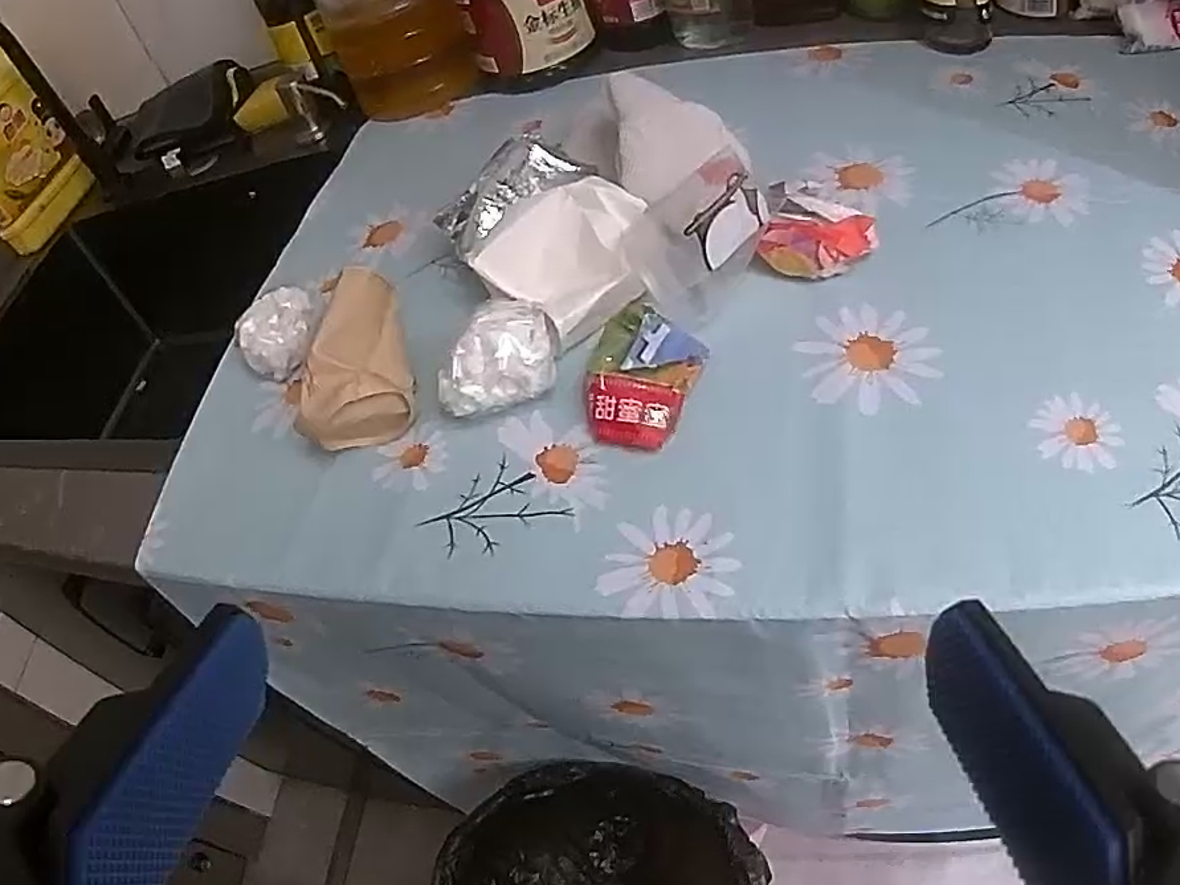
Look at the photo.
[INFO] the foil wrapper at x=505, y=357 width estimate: 0.05 m
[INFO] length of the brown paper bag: 0.09 m
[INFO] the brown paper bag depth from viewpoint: 0.37 m
